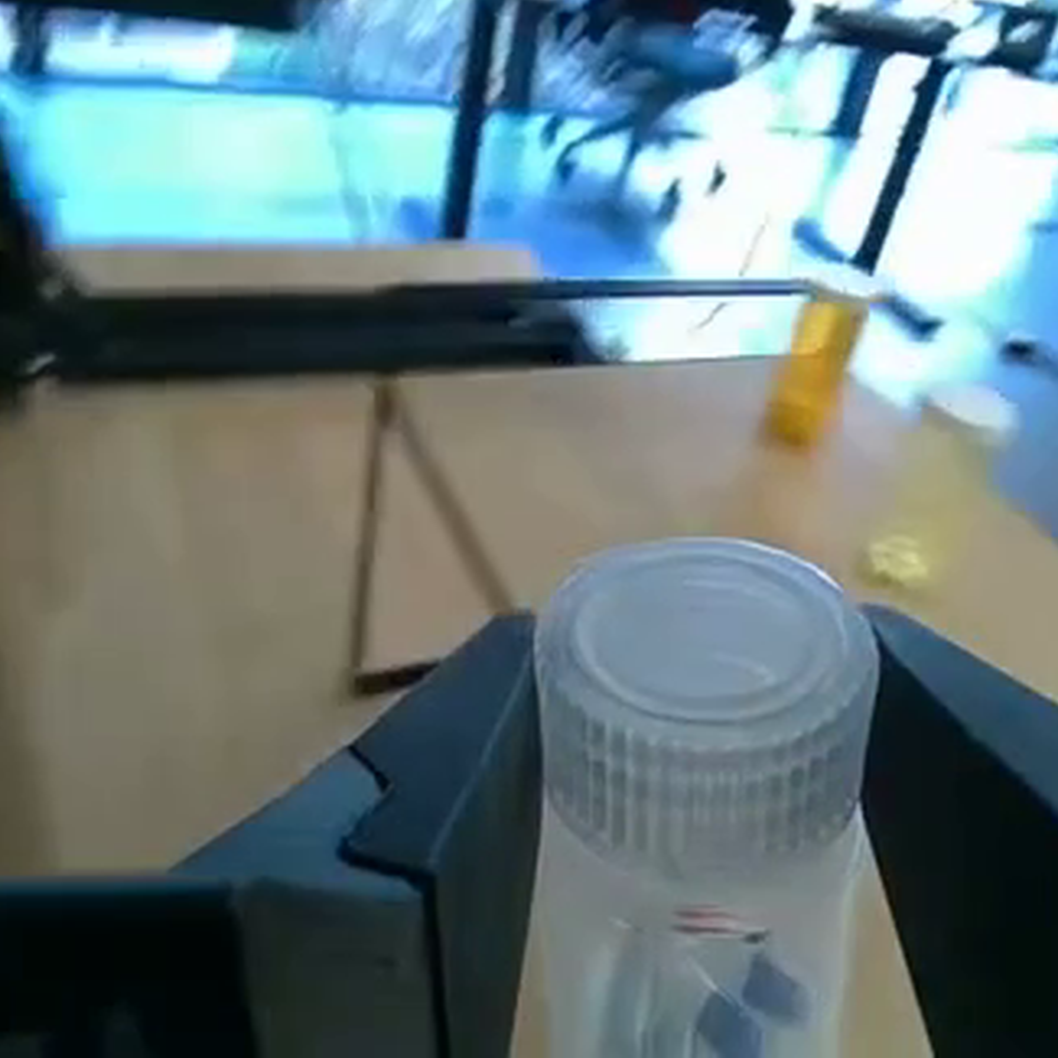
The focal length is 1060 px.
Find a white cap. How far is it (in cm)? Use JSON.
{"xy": [701, 649], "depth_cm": 9.7}
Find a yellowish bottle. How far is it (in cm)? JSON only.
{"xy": [942, 493], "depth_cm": 29.7}
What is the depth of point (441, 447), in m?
0.33
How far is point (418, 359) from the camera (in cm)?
64.8
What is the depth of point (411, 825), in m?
0.06
